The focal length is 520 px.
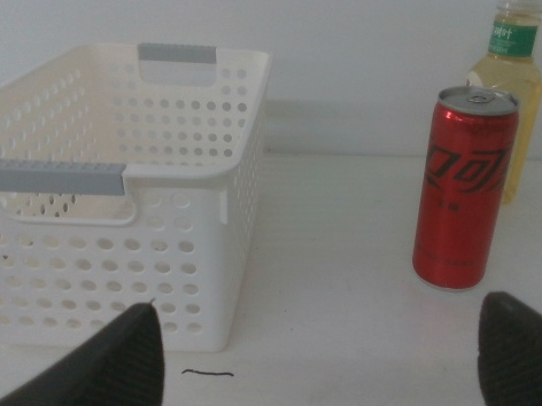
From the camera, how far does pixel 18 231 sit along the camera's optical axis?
29.2 centimetres

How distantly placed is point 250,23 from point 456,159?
1.027ft

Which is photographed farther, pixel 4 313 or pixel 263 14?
pixel 263 14

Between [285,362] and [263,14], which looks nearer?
[285,362]

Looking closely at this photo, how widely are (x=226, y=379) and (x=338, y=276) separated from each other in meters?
0.13

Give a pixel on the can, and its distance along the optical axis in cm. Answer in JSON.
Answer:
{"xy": [467, 192], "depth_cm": 34.3}

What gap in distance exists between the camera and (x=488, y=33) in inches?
21.86

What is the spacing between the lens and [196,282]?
0.30 meters

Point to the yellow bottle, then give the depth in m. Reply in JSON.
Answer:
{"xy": [527, 91], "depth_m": 0.443}

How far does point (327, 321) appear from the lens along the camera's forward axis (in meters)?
0.37

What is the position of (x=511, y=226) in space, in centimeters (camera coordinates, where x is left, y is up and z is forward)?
(-22.9, -2.2, 48.1)

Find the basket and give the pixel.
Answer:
(109, 213)

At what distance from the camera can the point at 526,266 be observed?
427 millimetres

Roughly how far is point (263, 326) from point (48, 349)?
141 millimetres

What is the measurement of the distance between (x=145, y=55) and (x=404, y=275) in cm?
30.7

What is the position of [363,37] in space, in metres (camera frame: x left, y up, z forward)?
(-0.101, 0.181, 0.563)

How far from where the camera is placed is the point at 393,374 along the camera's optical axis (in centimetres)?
33.0

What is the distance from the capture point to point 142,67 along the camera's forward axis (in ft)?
1.64

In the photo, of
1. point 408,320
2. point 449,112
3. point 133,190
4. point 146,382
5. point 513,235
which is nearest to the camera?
point 146,382

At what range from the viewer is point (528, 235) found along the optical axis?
0.47 metres
